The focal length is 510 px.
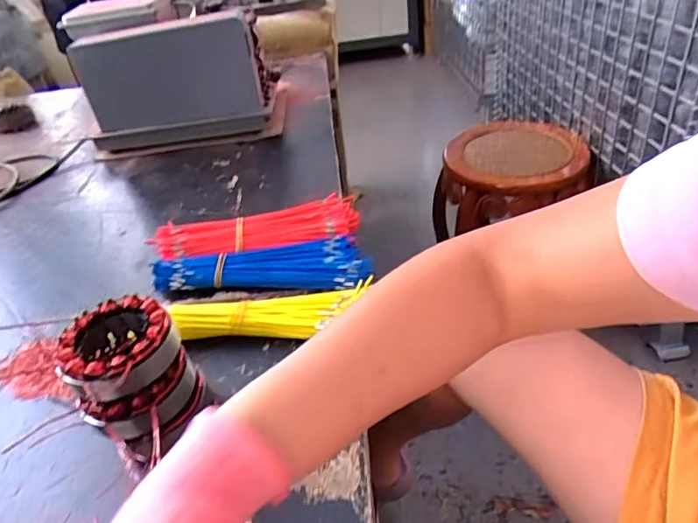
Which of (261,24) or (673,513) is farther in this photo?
(261,24)

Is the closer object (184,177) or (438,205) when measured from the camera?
(184,177)

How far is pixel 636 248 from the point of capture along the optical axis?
23.5cm

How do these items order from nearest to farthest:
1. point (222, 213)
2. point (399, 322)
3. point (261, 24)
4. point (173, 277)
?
point (399, 322) < point (173, 277) < point (222, 213) < point (261, 24)

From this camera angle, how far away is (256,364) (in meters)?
0.506

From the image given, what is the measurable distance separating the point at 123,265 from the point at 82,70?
0.432 metres

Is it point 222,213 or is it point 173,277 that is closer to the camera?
point 173,277

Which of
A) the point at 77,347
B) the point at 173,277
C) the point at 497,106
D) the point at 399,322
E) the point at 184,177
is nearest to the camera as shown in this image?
the point at 399,322

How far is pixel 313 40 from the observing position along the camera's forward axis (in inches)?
50.27

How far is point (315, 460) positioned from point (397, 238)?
137.7 centimetres

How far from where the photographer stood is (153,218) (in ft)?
2.535

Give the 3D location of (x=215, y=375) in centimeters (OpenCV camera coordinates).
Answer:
(-13.1, 11.2, 50.6)

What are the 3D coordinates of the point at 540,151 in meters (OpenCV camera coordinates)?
(0.423, -0.242, 1.129)

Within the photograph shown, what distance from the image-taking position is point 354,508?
0.381 meters

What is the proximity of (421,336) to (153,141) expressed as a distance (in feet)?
2.630

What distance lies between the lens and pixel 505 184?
1.063 meters

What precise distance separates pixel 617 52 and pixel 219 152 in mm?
767

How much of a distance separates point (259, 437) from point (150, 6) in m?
0.877

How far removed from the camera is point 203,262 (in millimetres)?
607

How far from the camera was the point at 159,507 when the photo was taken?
19.5 centimetres

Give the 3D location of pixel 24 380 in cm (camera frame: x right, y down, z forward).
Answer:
(-32.8, 12.1, 52.3)

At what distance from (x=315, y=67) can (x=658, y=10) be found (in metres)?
0.675

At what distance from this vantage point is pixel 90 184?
87.1 cm
